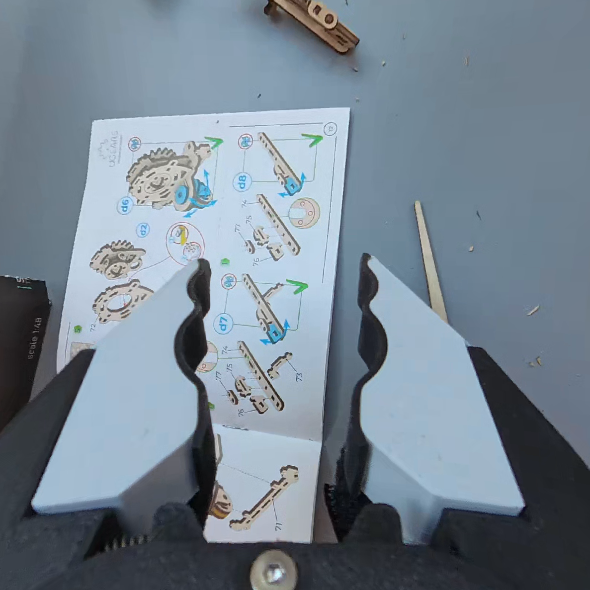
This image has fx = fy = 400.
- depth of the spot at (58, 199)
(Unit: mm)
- About 221 millimetres.
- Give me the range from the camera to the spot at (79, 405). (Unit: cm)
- About 7.7 centimetres.
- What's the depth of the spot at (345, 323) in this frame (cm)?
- About 17.9 centimetres.
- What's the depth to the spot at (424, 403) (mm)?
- About 79 millimetres.
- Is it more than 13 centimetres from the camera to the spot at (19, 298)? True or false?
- True.
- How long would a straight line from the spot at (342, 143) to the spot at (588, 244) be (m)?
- About 0.109 metres.
